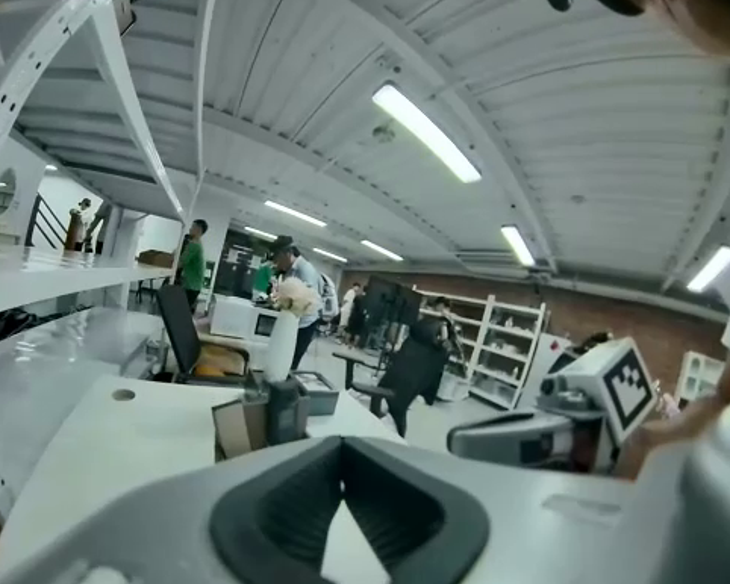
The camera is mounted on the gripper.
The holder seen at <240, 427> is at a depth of 0.24 m.
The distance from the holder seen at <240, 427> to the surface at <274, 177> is 4.20 m.
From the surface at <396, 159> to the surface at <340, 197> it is 1.53 m.
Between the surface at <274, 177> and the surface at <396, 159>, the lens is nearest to the surface at <396, 159>.
